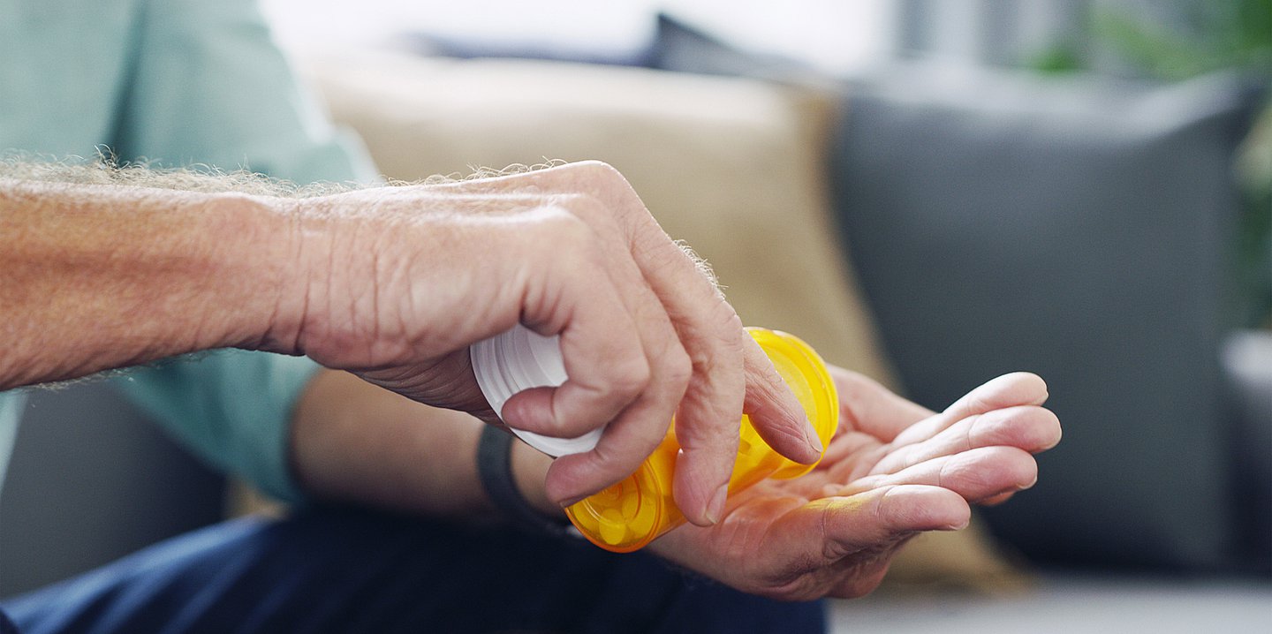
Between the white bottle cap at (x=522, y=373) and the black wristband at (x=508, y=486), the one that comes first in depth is the white bottle cap.
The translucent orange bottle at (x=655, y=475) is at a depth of 50.7 centimeters.
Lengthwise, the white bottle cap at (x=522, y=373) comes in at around 4.1 centimeters.
